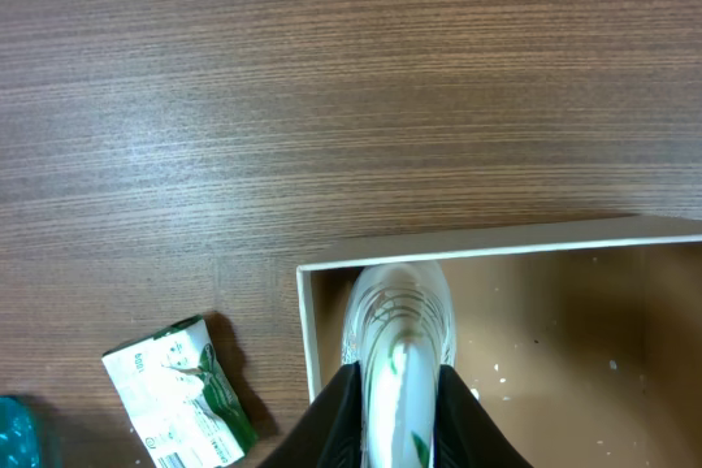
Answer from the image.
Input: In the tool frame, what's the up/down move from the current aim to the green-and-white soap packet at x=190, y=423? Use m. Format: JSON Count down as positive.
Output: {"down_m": 0.127}
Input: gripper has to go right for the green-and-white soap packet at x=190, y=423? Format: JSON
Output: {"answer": false}
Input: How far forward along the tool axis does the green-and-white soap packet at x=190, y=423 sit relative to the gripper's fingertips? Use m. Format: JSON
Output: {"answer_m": 0.094}
